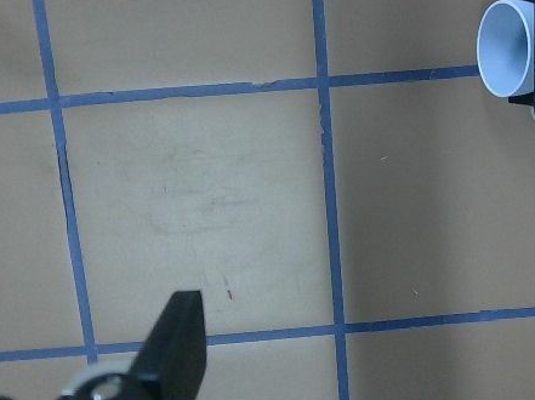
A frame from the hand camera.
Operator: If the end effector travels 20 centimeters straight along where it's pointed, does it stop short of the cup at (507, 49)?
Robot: yes
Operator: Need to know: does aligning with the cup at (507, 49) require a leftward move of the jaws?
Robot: no
